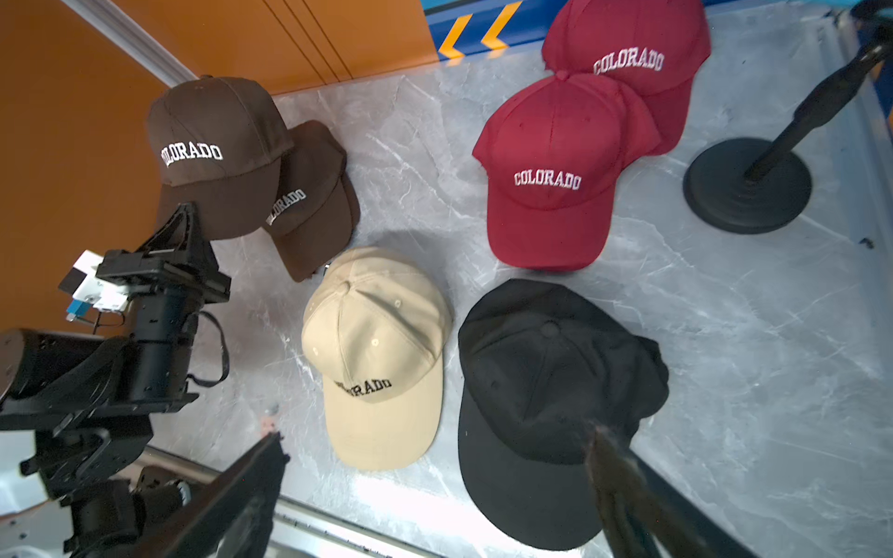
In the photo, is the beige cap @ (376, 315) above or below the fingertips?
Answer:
Above.
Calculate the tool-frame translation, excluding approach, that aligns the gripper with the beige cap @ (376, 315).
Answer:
2.7 inches to the left / 4.2 inches down.
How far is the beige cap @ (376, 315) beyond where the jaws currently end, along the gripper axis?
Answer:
9.1 inches.
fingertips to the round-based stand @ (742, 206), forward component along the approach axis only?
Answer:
11.4 inches.
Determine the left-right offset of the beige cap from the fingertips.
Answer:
2.7 inches to the left.
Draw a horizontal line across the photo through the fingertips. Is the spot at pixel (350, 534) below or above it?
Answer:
Below.
